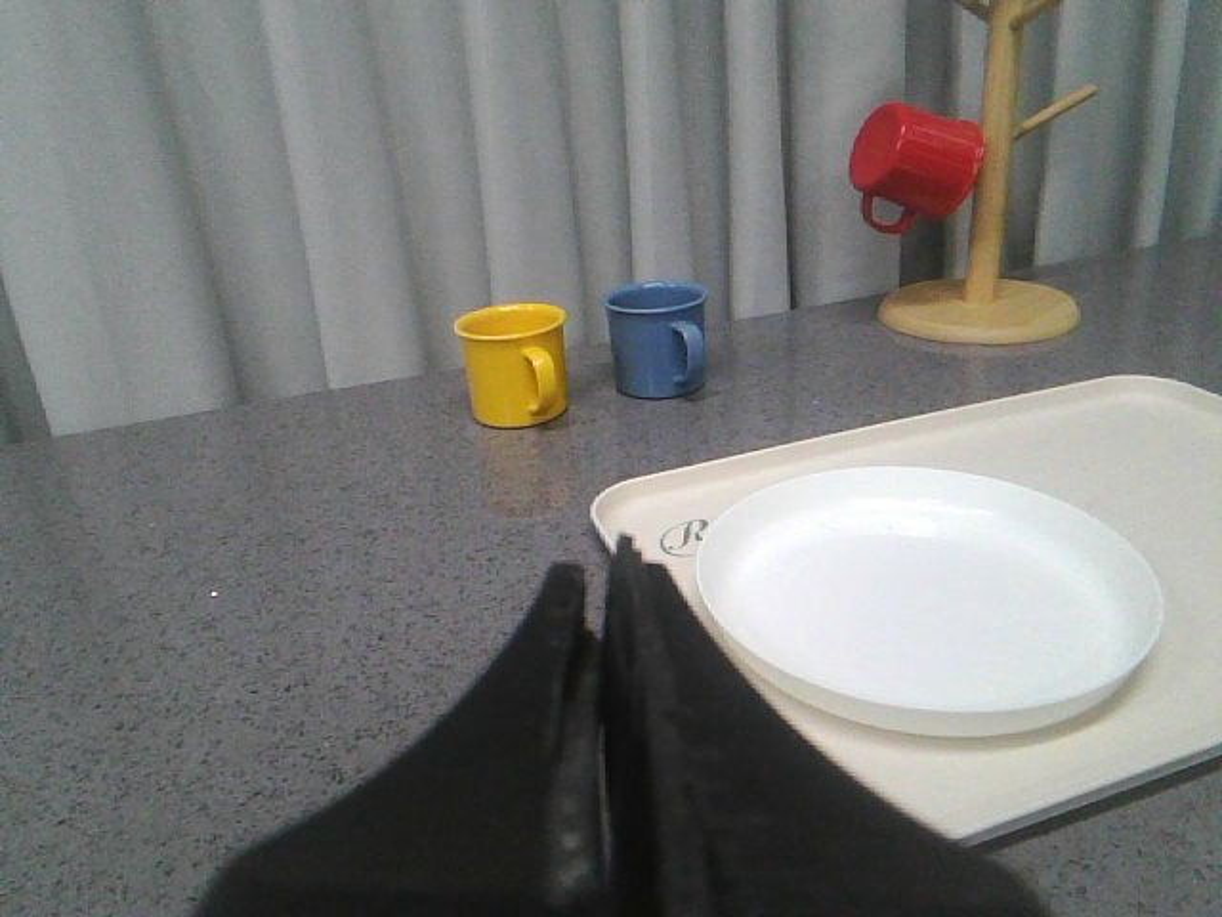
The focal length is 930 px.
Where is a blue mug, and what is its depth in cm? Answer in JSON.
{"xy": [655, 316], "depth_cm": 63.5}
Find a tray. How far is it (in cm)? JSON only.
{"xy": [1127, 447], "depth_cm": 52.8}
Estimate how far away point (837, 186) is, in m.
0.815
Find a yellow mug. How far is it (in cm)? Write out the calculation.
Pixel: (516, 339)
Opposite edges: (466, 364), (564, 364)
Apparent size = 564 - 466 = 98 px
Real size ≈ 6.6 cm
Distance = focal length · real size / apparent size = 930 · 6.6 / 98 = 62.6 cm
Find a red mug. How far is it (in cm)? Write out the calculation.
Pixel: (919, 157)
Opposite edges: (852, 156), (970, 188)
Apparent size = √((970 - 852)² + (188 - 156)²) = 122 px
Real size ≈ 9.1 cm
Distance = focal length · real size / apparent size = 930 · 9.1 / 122 = 69.4 cm
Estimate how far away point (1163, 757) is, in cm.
30.6
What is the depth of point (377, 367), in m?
0.748
